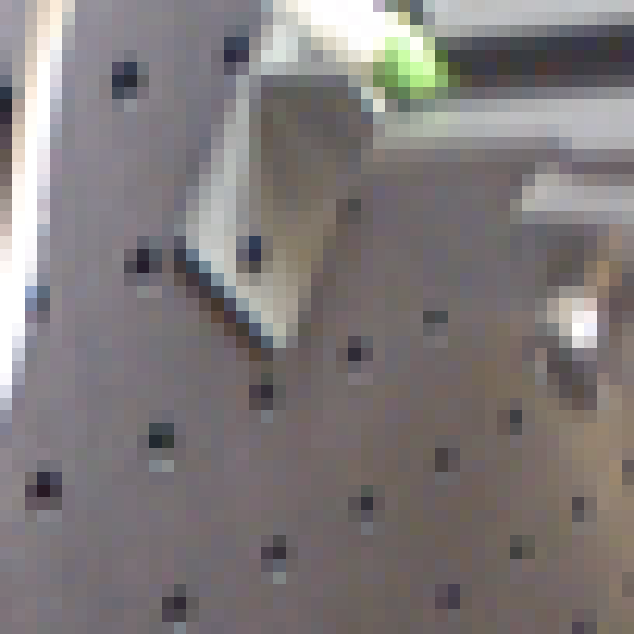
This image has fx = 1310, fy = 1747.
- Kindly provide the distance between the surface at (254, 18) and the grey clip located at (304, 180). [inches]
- 1.0 in
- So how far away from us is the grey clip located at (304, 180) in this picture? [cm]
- 24.9 cm
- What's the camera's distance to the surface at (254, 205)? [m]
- 0.241 m
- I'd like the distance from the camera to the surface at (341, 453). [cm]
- 26.7 cm
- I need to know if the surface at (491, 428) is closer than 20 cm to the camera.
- nope
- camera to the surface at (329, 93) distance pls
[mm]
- 229 mm
